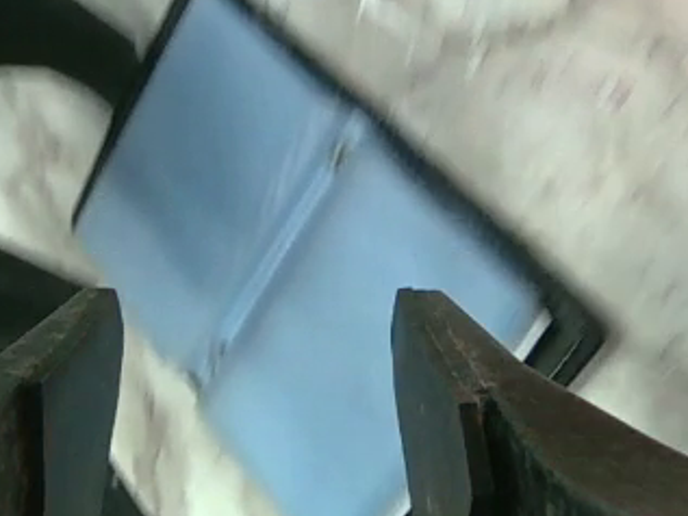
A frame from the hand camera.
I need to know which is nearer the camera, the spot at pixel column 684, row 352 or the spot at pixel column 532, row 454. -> The spot at pixel column 532, row 454
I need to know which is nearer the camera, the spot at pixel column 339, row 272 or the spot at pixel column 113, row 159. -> The spot at pixel column 339, row 272
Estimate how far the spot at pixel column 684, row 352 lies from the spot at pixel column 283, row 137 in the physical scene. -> 111 millimetres
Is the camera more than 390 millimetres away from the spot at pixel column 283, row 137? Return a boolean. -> False
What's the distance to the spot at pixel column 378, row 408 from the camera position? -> 233 millimetres
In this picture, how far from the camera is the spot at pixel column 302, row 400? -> 246 millimetres
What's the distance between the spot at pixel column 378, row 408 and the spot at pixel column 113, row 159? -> 117 millimetres
